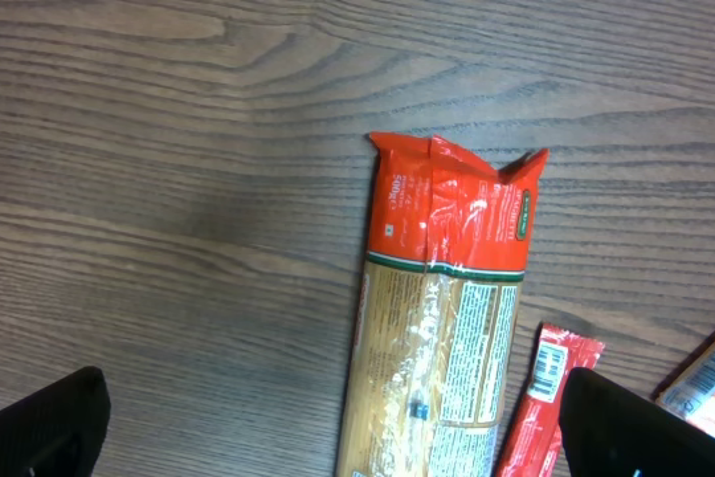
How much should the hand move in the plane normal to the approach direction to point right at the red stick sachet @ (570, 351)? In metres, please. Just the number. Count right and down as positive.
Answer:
0.137, 0.092
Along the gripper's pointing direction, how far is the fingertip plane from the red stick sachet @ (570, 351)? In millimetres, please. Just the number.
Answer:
119
